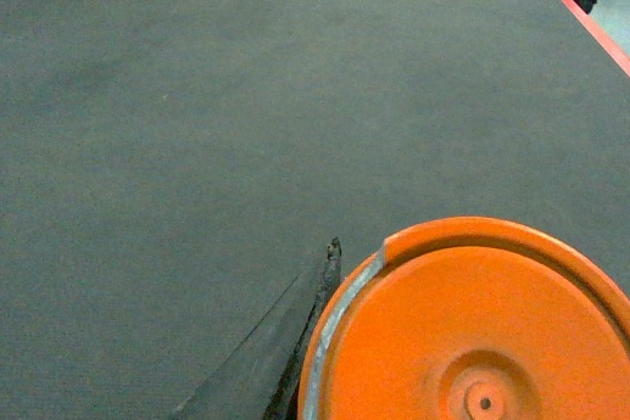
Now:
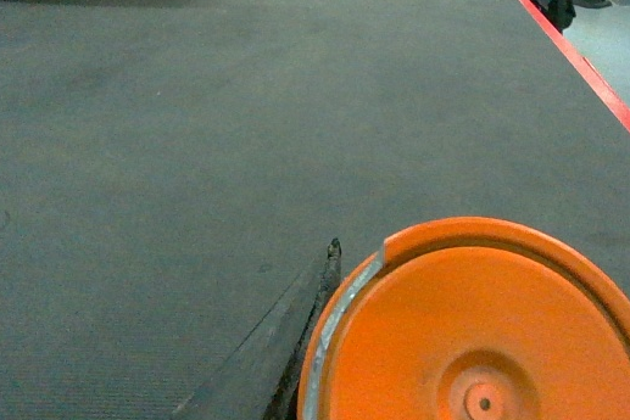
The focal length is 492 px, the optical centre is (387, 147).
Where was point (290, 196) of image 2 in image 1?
[317, 228]
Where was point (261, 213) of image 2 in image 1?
[284, 250]
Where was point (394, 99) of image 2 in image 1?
[425, 105]
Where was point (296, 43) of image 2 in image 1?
[314, 36]
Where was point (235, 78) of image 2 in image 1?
[249, 77]
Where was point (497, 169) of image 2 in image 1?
[550, 196]
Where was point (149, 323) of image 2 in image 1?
[155, 400]
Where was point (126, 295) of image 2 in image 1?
[127, 360]
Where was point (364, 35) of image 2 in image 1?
[387, 28]
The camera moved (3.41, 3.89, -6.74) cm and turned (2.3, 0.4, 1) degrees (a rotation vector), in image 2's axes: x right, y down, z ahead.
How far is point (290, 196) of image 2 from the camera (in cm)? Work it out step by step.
In image 1: (317, 228)
Lens distortion: small
Corrected for the turn = (317, 228) rotated by (-2.3, -0.4, -1) degrees = (315, 250)
Disparity in y = 250 - 196 = 54 px
Pixels from centre = 250 - 147 = 103 px
Depth = (focal length * move down - pixels from centre * move ahead) / disparity = (492 * 3.89 - 103 * (-6.74)) / 54 = (1913.88 - (-694.22)) / 54 = 2608.1 / 54 = 48.3 cm
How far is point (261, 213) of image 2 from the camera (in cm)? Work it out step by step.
In image 1: (284, 250)
Lens distortion: small
Corrected for the turn = (284, 250) rotated by (-2.3, -0.4, -1) degrees = (281, 273)
Disparity in y = 273 - 213 = 60 px
Pixels from centre = 273 - 147 = 126 px
Depth = (focal length * move down - pixels from centre * move ahead) / disparity = (492 * 3.89 - 126 * (-6.74)) / 60 = (1913.88 - (-849.24)) / 60 = 2763.12 / 60 = 46.1 cm
